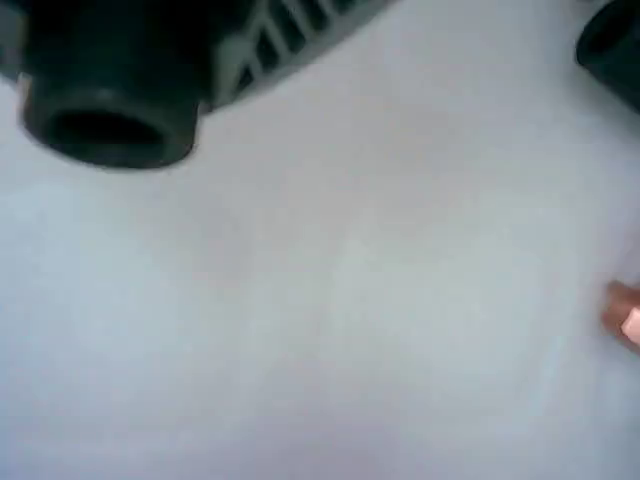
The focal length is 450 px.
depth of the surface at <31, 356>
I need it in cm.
19.5 centimetres
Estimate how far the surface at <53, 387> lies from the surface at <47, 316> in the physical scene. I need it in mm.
31 millimetres
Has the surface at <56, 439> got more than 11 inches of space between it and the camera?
no
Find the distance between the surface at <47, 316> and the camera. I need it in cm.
19.9 centimetres
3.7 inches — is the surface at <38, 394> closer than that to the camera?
no
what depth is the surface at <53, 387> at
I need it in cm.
19.1 centimetres
